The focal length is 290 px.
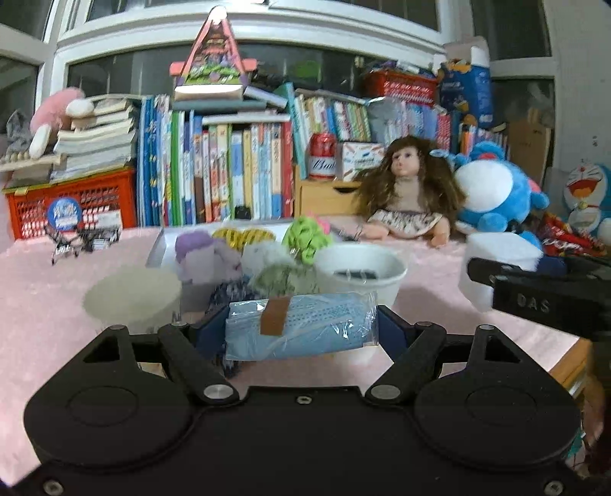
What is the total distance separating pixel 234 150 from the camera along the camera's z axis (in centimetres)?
64.3

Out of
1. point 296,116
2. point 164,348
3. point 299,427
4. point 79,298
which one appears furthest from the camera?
point 296,116

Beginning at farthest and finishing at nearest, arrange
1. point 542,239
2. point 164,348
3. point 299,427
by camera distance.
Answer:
point 542,239
point 164,348
point 299,427

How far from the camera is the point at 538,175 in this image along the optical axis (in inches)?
24.86

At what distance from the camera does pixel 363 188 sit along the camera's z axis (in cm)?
67.3

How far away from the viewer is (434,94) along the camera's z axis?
72.4cm

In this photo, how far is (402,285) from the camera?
375 mm

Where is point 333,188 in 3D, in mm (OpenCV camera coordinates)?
(72, -126, 686)

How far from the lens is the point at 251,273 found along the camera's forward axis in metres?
0.334

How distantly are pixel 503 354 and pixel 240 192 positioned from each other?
0.660 metres

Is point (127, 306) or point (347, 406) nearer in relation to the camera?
point (347, 406)

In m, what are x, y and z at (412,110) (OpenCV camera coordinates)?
(0.313, -0.373, 0.717)

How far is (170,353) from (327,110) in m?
0.724

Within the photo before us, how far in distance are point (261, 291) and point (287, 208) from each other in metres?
0.449

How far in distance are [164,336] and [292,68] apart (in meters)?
0.938

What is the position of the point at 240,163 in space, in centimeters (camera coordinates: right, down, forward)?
(-15.1, -18.4, 65.3)

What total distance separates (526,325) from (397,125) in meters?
0.596

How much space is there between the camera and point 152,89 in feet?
2.370

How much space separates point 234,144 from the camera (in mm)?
633

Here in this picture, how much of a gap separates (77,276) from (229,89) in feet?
1.679

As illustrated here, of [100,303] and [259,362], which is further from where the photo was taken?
[259,362]

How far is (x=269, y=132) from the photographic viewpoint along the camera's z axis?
636mm

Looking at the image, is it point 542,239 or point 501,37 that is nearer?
point 542,239
